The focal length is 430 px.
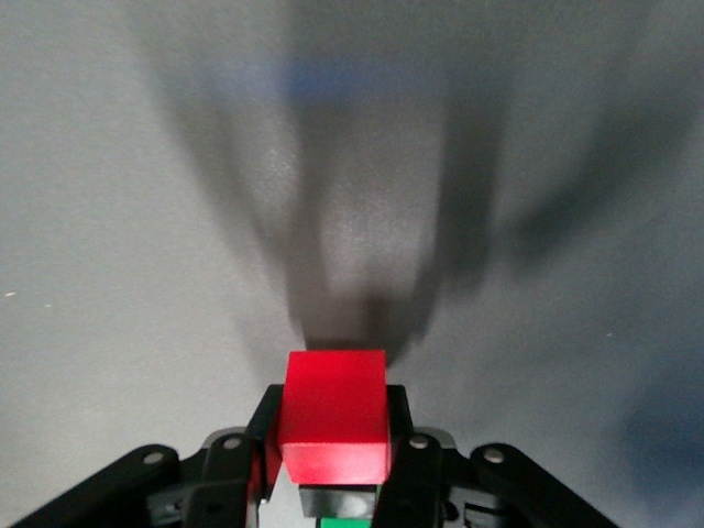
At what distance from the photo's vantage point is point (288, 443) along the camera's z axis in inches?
5.13

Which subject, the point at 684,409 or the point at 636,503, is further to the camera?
the point at 636,503

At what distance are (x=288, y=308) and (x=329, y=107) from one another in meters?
0.077

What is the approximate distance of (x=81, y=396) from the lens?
7.97 inches

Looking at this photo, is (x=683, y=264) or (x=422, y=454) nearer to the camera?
(x=422, y=454)

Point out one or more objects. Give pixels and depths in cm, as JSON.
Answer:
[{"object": "red cube", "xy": [333, 409], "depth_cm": 13.7}]

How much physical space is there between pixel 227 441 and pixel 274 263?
2.29 inches

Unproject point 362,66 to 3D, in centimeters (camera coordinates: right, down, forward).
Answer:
(0.2, -5.0, 10.6)

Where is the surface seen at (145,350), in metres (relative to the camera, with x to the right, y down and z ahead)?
(-0.088, 0.036, 0.179)

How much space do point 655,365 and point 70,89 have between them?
0.228m

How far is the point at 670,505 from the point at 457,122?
0.286m

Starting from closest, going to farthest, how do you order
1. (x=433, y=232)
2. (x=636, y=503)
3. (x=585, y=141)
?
1. (x=585, y=141)
2. (x=433, y=232)
3. (x=636, y=503)

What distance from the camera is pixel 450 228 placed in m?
0.136

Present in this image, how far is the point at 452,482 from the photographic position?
0.350 ft

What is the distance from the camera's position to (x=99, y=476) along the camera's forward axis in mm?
104

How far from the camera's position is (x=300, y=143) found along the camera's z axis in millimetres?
119

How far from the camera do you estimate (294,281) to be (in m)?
0.152

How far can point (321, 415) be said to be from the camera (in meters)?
0.136
